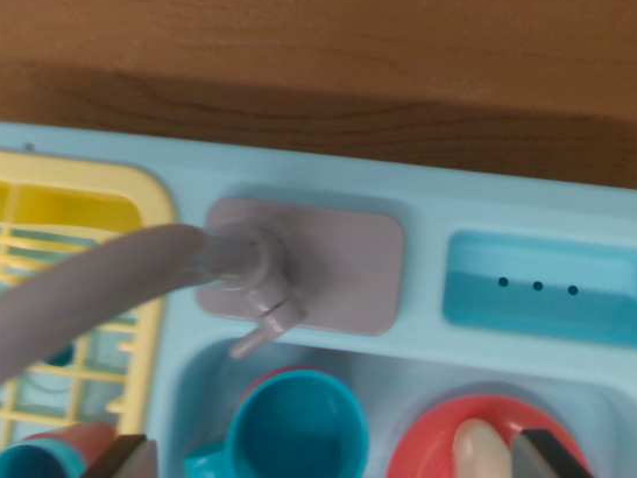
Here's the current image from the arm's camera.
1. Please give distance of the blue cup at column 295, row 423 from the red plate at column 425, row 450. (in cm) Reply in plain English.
As the crow flies, the blue cup at column 295, row 423 to the red plate at column 425, row 450 is 6.4 centimetres.
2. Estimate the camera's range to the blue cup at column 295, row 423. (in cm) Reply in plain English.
The blue cup at column 295, row 423 lies at roughly 33.8 centimetres from the camera.
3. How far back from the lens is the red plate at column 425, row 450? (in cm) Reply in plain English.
Relative to the camera, the red plate at column 425, row 450 sits at a depth of 34.4 centimetres.
